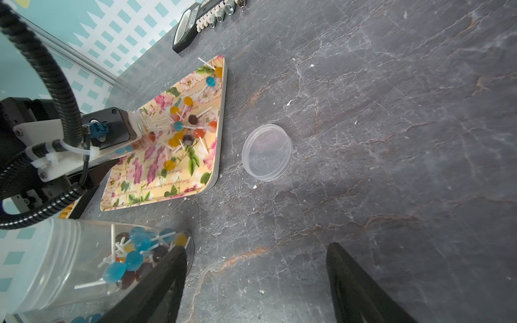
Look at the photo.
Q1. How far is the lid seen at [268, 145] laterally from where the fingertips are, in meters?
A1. right 0.013 m

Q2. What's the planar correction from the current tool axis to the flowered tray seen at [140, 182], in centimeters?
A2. left 20.1 cm, down 9.1 cm

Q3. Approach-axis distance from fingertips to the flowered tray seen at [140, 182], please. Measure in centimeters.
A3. 20.0 cm

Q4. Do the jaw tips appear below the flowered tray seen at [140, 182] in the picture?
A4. yes

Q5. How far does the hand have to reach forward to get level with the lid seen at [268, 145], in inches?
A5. 4.6 in

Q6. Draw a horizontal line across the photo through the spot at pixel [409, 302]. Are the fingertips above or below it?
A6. above

